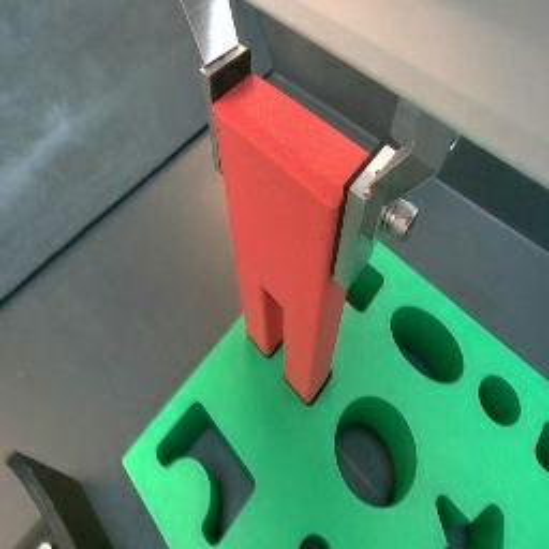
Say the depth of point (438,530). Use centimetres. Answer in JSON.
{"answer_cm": 19.5}
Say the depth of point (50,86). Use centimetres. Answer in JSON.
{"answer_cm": 34.9}
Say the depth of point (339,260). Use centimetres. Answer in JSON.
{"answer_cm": 12.3}
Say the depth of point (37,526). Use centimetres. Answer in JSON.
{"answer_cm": 24.5}
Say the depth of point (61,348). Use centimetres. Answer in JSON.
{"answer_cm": 31.0}
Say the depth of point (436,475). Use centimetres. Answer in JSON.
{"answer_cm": 20.8}
